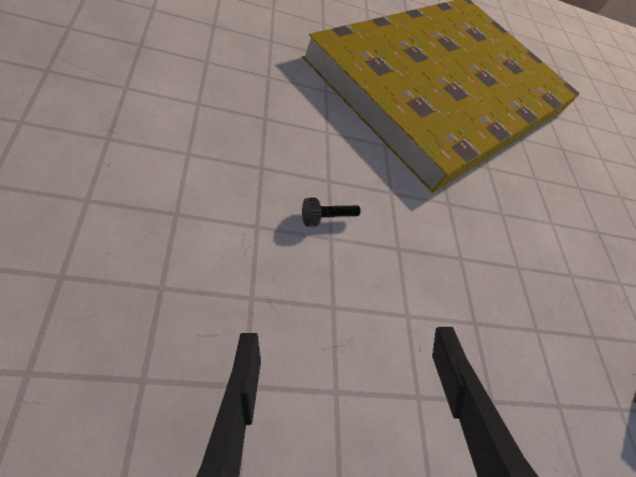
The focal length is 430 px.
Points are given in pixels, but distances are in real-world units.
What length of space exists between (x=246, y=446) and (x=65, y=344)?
3.99 inches

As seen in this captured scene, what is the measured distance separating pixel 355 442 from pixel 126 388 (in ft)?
0.39

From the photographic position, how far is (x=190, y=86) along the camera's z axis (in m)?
0.33

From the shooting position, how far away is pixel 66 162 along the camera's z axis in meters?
0.26

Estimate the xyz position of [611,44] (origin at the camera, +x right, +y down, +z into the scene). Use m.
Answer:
(0.423, -0.280, 0.625)

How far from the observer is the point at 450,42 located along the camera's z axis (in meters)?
0.44

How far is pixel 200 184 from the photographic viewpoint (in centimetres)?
28.4

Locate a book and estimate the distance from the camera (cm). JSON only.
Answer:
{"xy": [439, 85], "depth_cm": 38.9}

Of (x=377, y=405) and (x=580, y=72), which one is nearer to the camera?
(x=377, y=405)

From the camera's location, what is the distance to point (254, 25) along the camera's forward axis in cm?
39.3

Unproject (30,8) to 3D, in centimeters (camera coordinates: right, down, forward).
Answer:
(-21.3, -17.1, 32.2)

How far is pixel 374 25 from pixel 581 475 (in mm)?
388

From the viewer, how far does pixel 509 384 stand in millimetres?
275

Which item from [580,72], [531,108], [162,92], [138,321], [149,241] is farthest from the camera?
[580,72]

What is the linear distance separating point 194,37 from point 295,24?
104 mm

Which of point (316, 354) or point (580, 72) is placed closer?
point (316, 354)

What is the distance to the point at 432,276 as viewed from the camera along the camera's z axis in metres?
0.30

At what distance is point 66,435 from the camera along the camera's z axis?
19.3 centimetres

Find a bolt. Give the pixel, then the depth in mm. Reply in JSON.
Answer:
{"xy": [317, 211], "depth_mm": 279}
